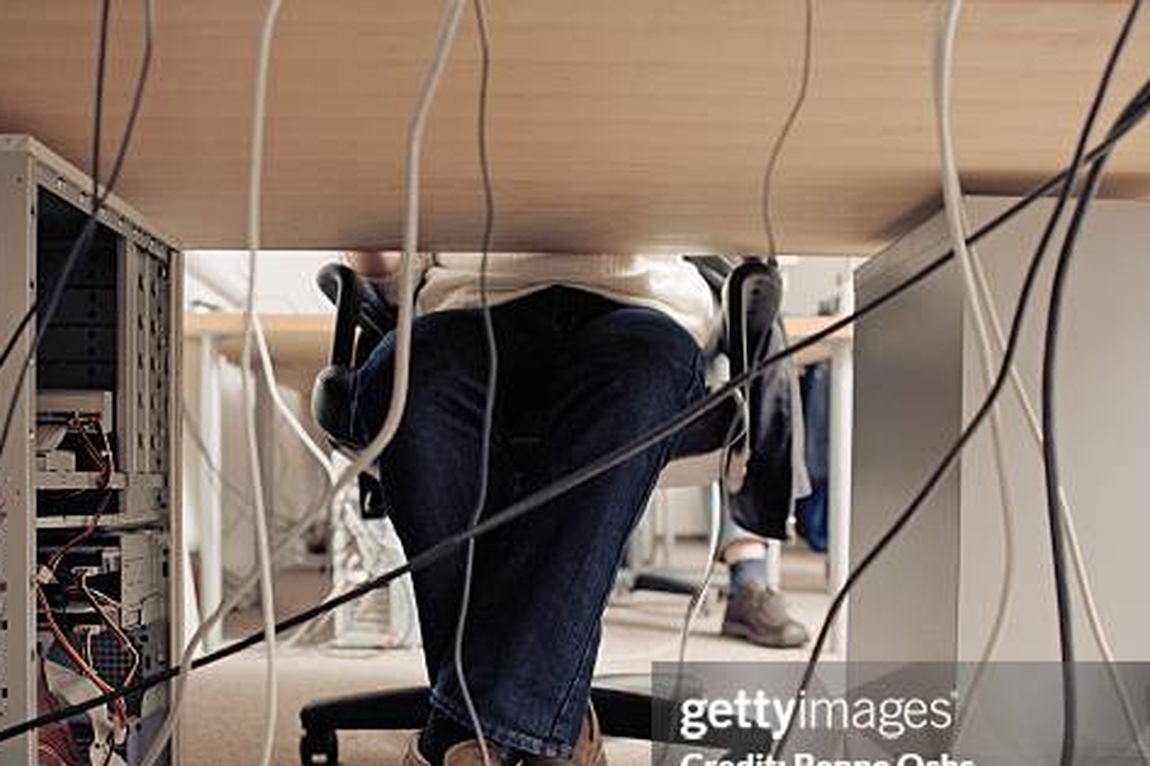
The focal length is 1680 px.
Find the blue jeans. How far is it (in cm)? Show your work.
Location: (533, 443)
Endpoints: (494, 740), (553, 288)
Size in the image = √((553 - 494)² + (740 - 288)²) = 456 px
Physical size ≈ 42.9 cm
Depth = focal length × physical size / size in the image = 1680 × 42.9 / 456 = 158.1 cm
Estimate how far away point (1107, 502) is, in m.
1.462
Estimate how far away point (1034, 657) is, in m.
1.463
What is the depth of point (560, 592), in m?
1.542
